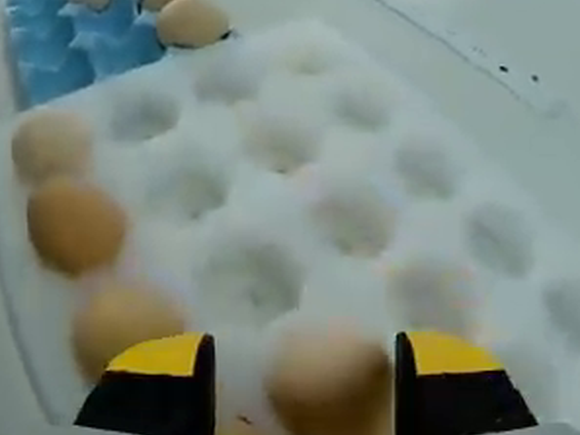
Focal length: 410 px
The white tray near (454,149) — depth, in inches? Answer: 8.1 in
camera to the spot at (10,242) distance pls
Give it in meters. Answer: 0.149 m
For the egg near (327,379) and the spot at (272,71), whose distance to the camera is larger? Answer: The spot at (272,71)
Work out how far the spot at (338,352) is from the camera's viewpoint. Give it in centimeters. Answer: 12.9 cm
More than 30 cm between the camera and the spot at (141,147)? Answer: No
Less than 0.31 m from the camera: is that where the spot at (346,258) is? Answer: Yes
